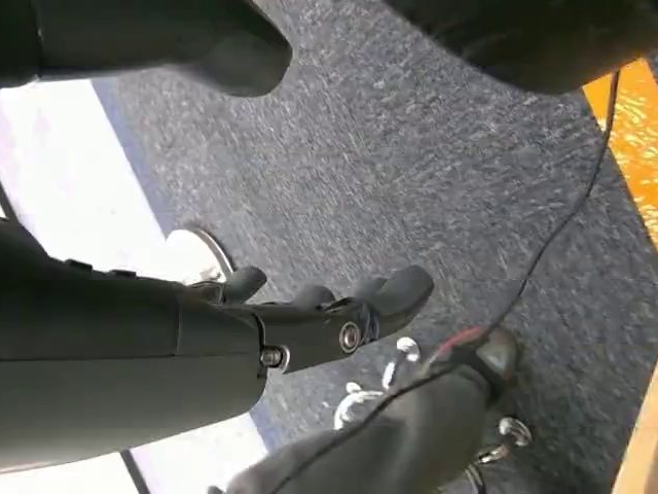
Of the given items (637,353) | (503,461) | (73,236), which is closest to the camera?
(637,353)

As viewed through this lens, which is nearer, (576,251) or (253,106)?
(576,251)

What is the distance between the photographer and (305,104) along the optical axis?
0.798 metres

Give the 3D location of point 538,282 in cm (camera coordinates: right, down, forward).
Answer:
(28.8, 4.9, 62.7)

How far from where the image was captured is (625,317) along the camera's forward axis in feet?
1.864

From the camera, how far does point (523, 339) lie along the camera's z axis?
26.37 inches

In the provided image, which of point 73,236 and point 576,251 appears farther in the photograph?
point 73,236

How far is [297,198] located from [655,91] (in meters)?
0.586

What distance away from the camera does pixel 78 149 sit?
158.5 cm

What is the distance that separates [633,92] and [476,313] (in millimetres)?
361

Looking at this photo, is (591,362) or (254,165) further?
(254,165)

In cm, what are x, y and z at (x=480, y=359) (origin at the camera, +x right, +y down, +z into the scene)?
(22.2, 16.6, 66.4)

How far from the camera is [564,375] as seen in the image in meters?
0.648

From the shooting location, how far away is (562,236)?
584 millimetres

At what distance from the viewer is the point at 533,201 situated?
594 mm

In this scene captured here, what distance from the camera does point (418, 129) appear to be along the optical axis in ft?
2.190

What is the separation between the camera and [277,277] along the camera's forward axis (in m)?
1.035

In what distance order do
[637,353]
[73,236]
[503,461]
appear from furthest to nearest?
[73,236] → [503,461] → [637,353]

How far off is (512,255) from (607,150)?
179mm

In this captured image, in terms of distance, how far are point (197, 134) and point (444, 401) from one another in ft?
2.708

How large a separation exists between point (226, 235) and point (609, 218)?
0.828 metres

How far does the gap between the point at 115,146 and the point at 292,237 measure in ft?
2.587

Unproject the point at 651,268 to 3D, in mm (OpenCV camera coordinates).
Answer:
(373, 25, 531)
